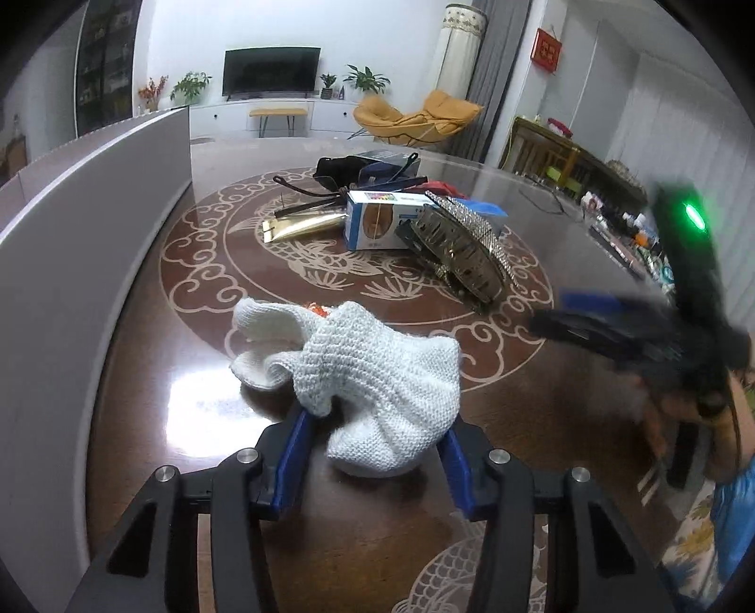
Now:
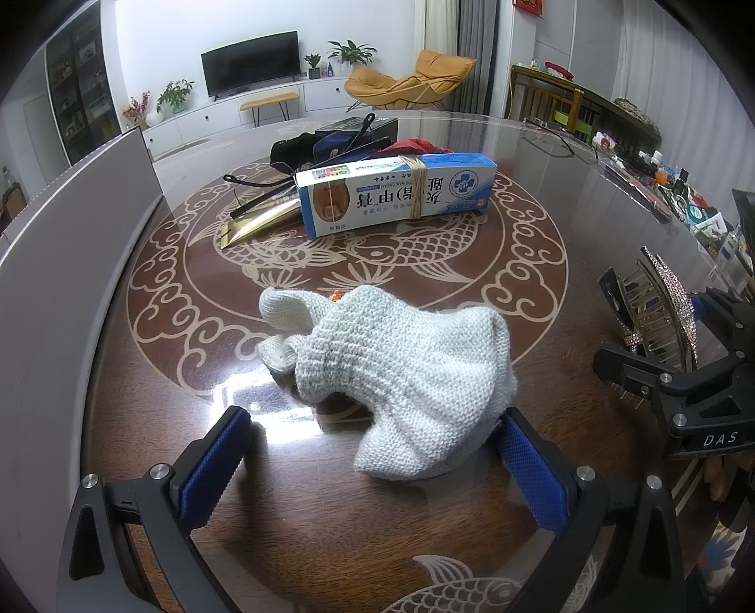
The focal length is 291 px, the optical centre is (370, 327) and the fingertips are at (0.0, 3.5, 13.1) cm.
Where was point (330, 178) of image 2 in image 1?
[380, 201]
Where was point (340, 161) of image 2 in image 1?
[386, 188]
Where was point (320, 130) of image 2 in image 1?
[360, 156]
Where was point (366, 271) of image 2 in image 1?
[400, 286]
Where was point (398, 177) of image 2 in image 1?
[432, 212]
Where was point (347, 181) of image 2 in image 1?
[394, 206]
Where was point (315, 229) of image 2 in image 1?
[357, 243]
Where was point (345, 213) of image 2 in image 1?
[384, 234]
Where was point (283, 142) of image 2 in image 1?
[329, 159]
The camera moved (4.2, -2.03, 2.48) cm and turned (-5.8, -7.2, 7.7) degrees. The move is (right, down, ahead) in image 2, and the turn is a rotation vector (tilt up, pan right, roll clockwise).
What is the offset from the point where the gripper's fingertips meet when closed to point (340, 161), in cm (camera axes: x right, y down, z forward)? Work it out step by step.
In image 1: (386, 188)
Lens distortion: large, but it has little effect on this depth
Corrected for the turn = (386, 188) rotated by (5.8, 7.2, -7.7) degrees = (403, 145)
Disparity in x = 403 − 340 = 63 px
Pixels from centre = 403 − 370 = 33 px
Depth = (focal length × move right − pixels from centre × move ahead) / disparity = (291 × 4.2 − 33 × 2.48) / 63 = (1222.2 − 81.84) / 63 = 1140.36 / 63 = 18.1 cm
Right of the camera ≈ -2.1 cm
Down from the camera ≈ -11.7 cm
Offset = (right, down, depth) − fingertips = (-2.1, -11.7, 18.1) − (0.0, 3.5, 13.1) = (-2.1, -15.2, 5.0) cm
Is that point where the fingertips would close? no
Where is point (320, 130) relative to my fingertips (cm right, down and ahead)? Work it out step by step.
In image 1: (360, 156)
Lens distortion: too large to triangulate
Estimated depth ≈ 22.9 cm
Right of the camera ≈ -4.8 cm
Down from the camera ≈ -18.8 cm
Offset = (right, down, depth) − fingertips = (-4.8, -18.8, 22.9) − (0.0, 3.5, 13.1) = (-4.8, -22.3, 9.8) cm
Is that point where the fingertips would close? no
